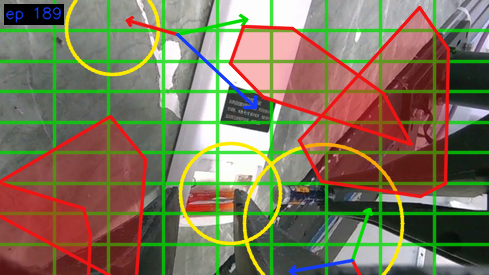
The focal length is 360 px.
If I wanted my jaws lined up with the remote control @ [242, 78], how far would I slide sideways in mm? right: 16
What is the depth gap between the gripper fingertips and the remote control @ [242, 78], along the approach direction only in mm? 44
